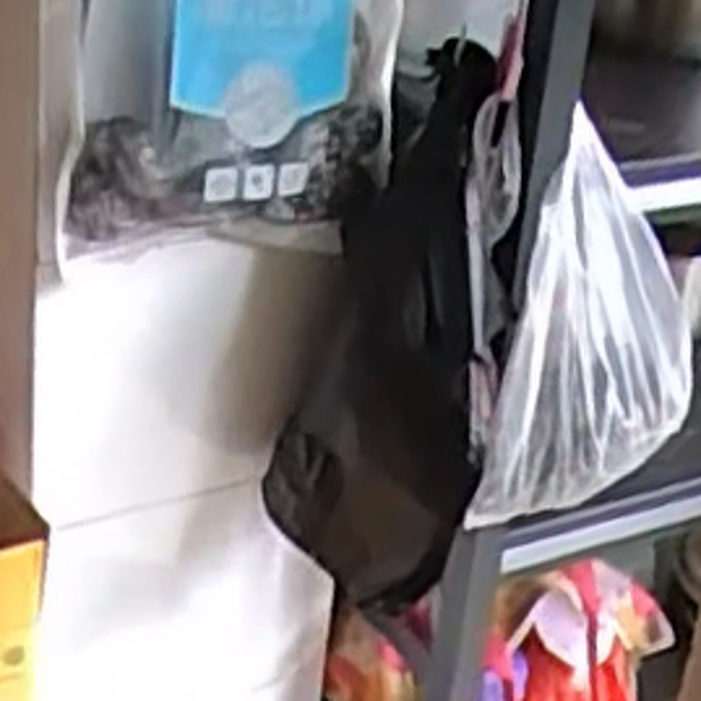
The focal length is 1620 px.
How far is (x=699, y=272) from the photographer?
174.8cm

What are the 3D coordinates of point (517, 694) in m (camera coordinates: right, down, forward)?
(0.161, 0.333, 1.555)

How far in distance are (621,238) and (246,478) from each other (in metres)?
0.390

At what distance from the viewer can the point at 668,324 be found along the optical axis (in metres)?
1.323

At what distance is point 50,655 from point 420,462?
462mm

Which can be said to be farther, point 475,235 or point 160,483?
point 160,483

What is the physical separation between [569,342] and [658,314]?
0.091 meters

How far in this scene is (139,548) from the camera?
145.7 cm

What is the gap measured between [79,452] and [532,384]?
384mm

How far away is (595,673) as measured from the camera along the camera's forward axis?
1.583 m

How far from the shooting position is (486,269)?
4.153ft

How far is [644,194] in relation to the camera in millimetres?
1312

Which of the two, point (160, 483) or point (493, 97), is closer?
point (493, 97)

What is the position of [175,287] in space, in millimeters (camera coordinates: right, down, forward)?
(-137, -49, 1285)

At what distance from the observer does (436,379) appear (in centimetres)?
127.4

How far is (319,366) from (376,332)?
64mm

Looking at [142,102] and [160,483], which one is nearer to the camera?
[142,102]

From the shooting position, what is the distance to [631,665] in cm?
159.8

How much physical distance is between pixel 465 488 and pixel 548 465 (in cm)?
7.4

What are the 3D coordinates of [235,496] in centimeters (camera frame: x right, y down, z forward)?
(-10.0, 12.8, 142.7)

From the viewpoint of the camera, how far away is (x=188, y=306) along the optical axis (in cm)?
130.7
